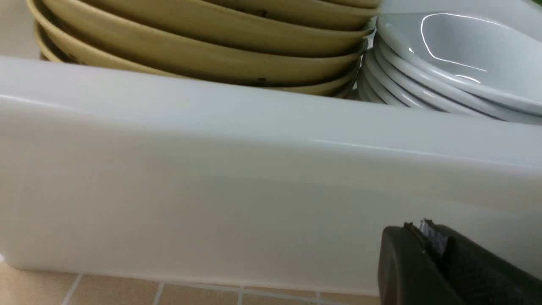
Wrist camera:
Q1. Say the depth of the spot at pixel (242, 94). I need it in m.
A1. 0.152 m.

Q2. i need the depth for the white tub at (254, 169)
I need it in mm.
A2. 150 mm.

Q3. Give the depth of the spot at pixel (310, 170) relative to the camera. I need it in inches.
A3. 5.9 in.

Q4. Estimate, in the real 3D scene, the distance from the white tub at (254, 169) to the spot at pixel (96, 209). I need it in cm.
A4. 8.5 cm.

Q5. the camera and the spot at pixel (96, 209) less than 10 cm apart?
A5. No.

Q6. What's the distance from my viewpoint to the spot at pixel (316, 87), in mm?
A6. 242 mm.

